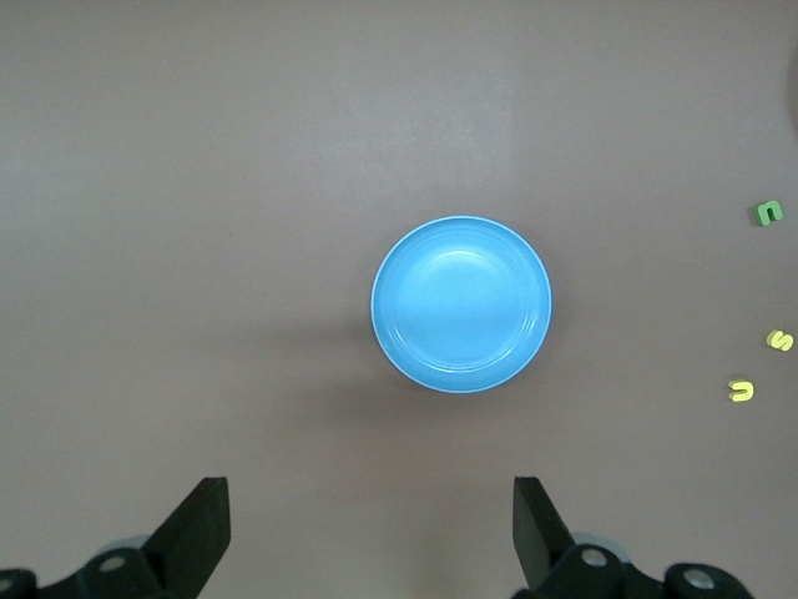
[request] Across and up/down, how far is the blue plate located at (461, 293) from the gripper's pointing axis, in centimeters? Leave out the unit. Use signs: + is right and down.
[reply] [7.6, -4.1]
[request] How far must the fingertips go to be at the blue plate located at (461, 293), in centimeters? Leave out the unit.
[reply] 39.5
